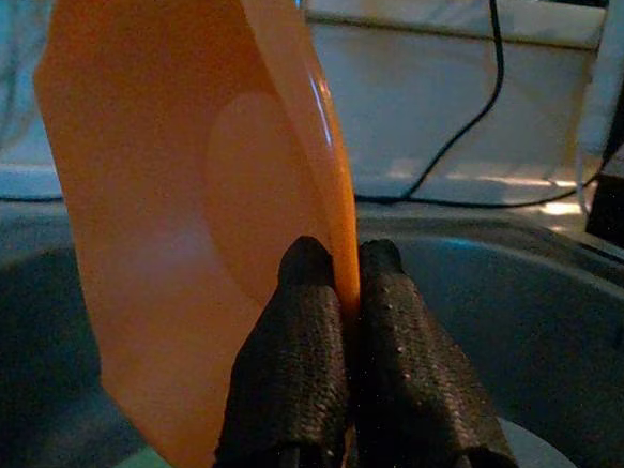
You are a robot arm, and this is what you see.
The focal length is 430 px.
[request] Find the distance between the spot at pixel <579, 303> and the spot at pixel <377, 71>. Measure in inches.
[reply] 11.6 inches
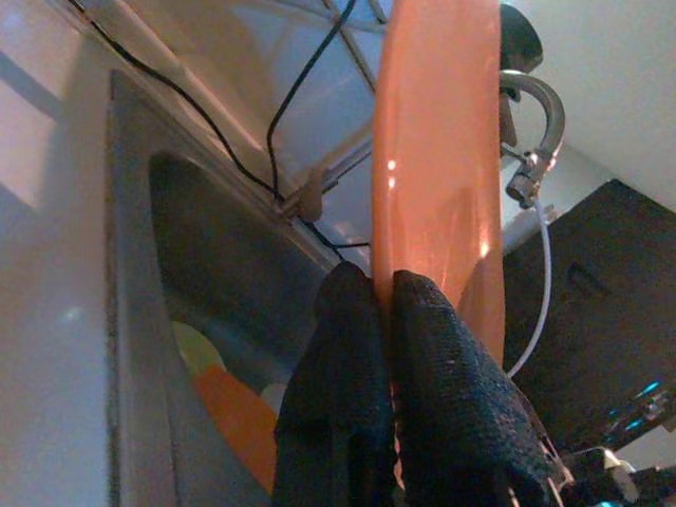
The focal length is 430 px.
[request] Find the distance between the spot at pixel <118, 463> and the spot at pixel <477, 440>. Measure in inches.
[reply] 5.0 inches
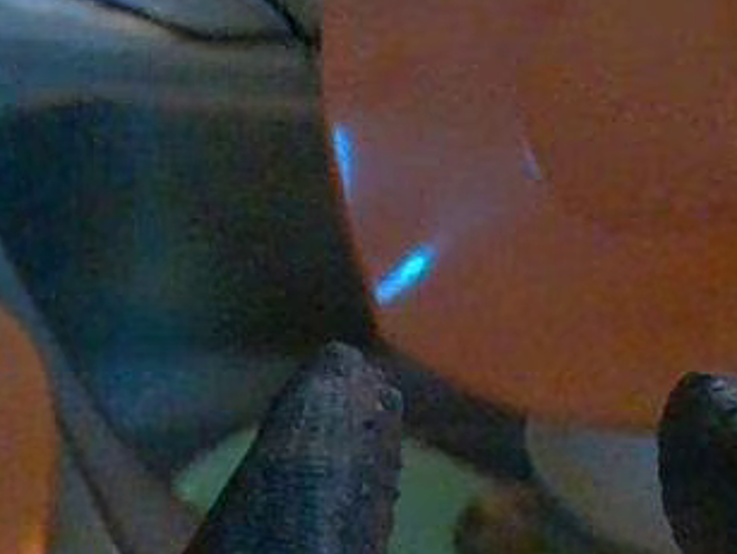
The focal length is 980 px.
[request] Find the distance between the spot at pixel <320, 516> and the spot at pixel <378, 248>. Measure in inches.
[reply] 10.7 inches
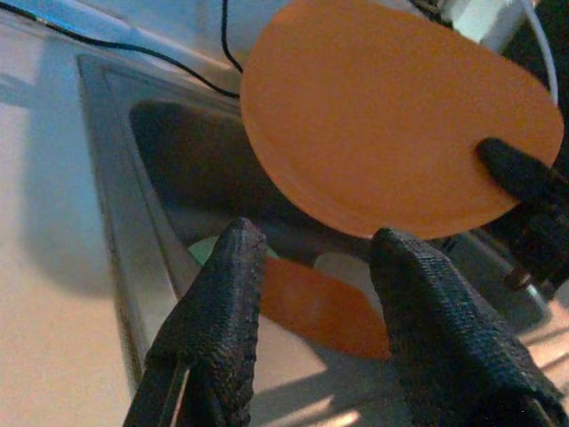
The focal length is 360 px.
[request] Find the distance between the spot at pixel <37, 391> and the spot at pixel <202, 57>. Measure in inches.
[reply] 17.9 inches
